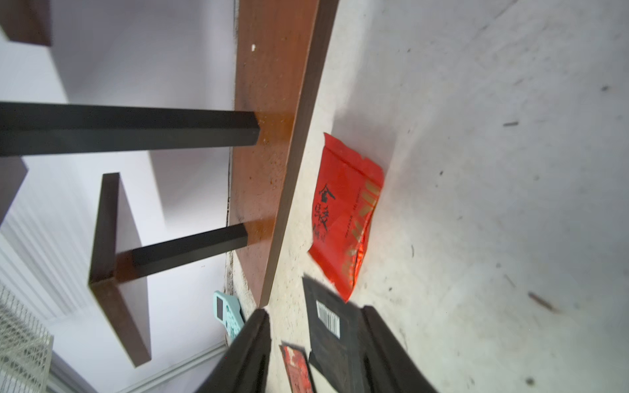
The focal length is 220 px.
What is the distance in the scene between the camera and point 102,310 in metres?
0.183

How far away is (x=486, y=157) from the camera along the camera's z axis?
9.1cm

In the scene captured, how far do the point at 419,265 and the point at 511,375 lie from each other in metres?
0.051

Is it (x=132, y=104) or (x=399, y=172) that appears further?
(x=132, y=104)

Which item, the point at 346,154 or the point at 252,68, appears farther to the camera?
the point at 252,68

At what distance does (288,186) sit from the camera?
216 mm

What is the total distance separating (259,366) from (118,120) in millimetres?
193

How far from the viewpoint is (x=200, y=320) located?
693 millimetres

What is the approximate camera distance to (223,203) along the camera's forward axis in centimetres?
45.3

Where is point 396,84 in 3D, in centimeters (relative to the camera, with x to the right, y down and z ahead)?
(4.4, -5.6, 11.9)

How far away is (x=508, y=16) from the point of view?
0.080 meters

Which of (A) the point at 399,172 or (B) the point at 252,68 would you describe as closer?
(A) the point at 399,172

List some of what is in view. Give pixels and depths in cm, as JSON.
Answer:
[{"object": "single red tea bag", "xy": [345, 218], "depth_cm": 15.0}, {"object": "wooden stand", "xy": [273, 135], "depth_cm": 21.1}]

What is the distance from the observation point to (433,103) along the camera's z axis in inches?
4.13

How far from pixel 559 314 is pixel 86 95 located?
0.418 m

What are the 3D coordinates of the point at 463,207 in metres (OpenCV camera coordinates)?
(0.067, 0.005, 0.101)

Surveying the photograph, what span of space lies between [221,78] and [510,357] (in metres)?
0.377

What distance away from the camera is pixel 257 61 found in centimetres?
21.3
